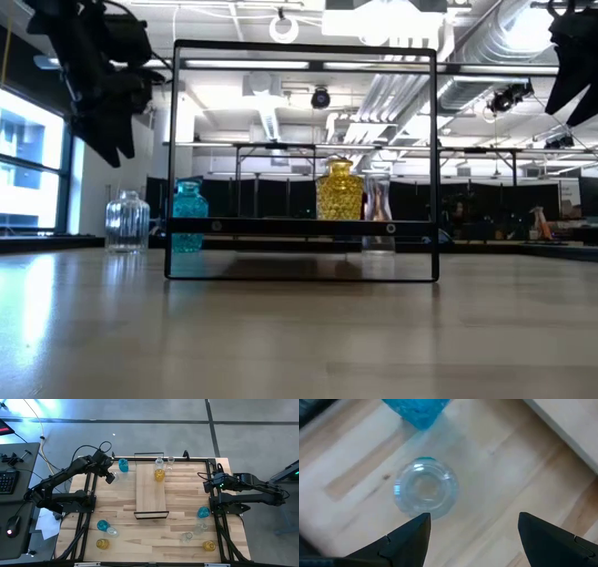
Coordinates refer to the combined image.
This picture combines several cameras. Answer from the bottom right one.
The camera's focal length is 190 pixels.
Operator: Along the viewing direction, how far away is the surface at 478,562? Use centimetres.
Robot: 24.0 cm or so.
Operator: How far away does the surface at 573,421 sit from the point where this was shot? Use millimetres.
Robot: I'd say 218 mm.
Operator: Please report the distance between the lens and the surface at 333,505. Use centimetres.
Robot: That's 23.6 cm.
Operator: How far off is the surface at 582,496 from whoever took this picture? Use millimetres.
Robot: 258 mm.
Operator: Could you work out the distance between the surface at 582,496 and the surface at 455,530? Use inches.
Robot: About 7.6 in apart.
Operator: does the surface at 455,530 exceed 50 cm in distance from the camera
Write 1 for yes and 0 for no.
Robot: 0
